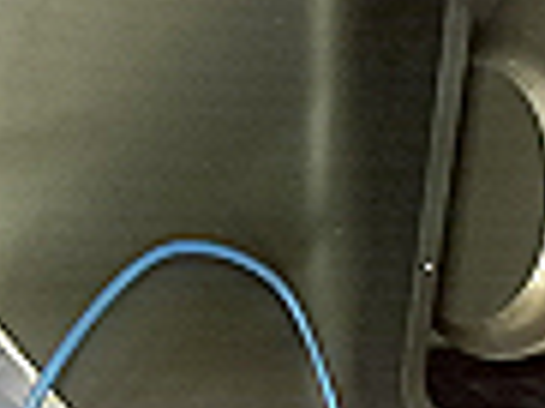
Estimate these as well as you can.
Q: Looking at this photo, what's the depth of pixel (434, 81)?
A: ~19.0 cm
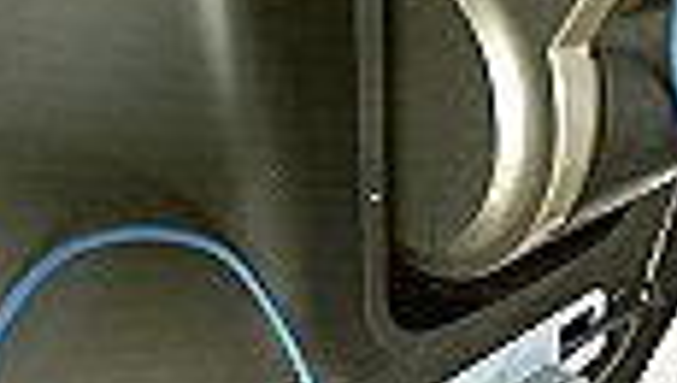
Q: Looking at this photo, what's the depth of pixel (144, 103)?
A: ~17.0 cm
